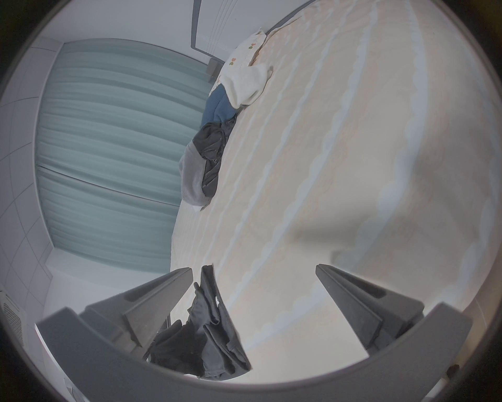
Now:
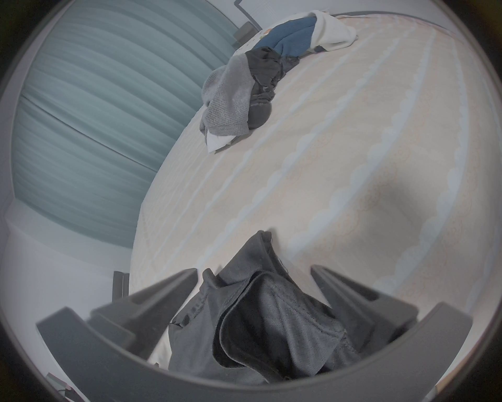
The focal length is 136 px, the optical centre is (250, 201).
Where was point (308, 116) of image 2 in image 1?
[225, 195]
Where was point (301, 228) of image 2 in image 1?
[217, 264]
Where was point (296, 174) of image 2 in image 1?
[218, 237]
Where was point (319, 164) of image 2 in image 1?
[223, 233]
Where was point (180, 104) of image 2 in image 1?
[182, 148]
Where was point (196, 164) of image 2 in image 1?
[194, 215]
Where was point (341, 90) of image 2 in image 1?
[239, 170]
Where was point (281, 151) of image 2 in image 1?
[216, 221]
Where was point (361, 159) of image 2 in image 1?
[232, 233]
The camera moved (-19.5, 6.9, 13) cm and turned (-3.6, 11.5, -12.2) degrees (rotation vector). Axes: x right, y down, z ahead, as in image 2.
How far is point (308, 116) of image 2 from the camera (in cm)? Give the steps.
Same point in image 1: (225, 195)
Lens distortion: too large to triangulate
Depth by eye ≈ 16.4 cm
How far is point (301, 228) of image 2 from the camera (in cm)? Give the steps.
Same point in image 1: (217, 264)
Lens distortion: small
Corrected for the turn = (217, 264) rotated by (3.6, -11.5, 12.2) degrees = (175, 247)
Shift in x = 175 - 301 = -126 px
Pixels from centre = 175 - 250 = -75 px
Depth = (focal length · move right - pixels from centre · move ahead) / shift = (136 · (-19.5) - (-75) · 13) / (-126) = (-2652 - (-975)) / (-126) = -1677 / (-126) = 13.3 cm
